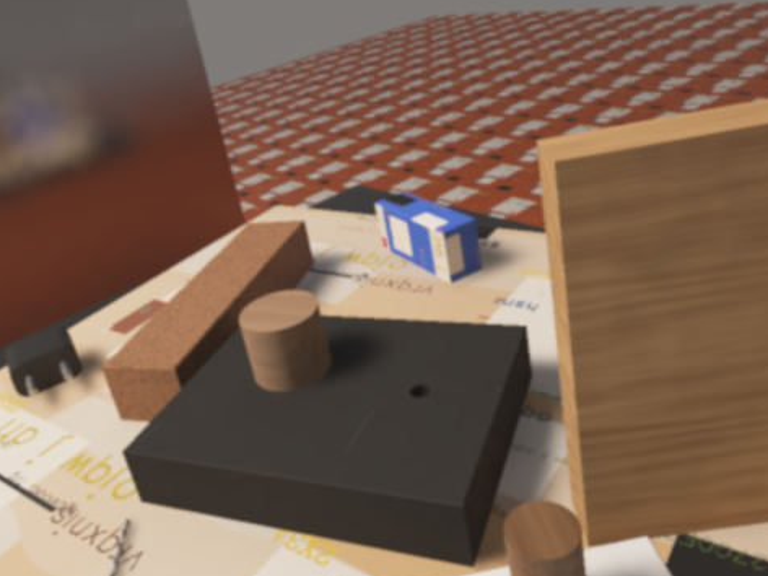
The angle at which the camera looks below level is 27°.
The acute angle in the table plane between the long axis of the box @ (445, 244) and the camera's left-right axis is 58°.
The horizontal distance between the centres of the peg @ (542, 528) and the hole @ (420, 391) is 12cm.
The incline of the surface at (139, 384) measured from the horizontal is 90°.
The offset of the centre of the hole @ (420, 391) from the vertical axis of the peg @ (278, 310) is 7cm.
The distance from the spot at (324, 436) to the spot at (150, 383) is 11cm.
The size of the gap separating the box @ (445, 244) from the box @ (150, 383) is 5cm.
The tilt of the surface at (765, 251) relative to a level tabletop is 90°.
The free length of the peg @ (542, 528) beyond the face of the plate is 3cm.
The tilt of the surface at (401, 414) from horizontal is 0°.
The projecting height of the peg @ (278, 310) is 3cm.
